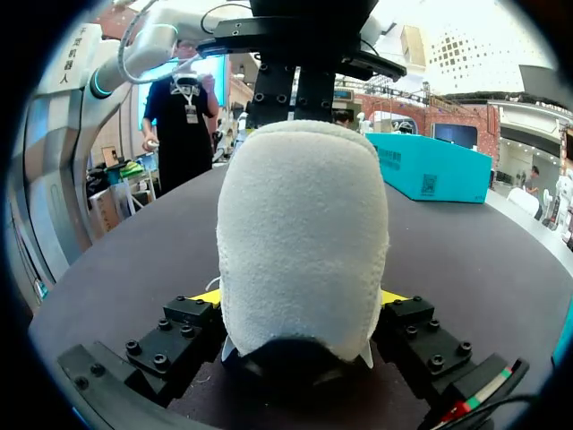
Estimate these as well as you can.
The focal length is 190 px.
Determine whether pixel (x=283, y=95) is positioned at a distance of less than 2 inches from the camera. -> no
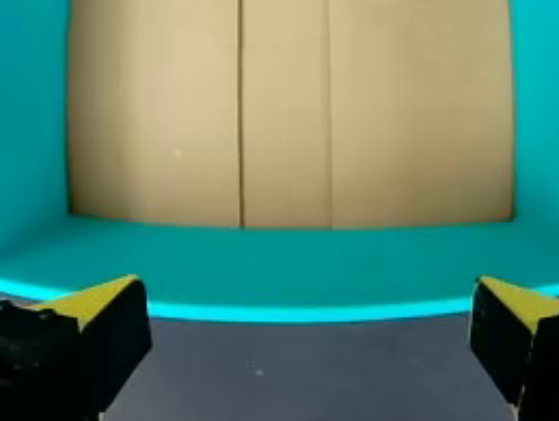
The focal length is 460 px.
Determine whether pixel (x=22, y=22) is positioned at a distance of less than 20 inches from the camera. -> yes
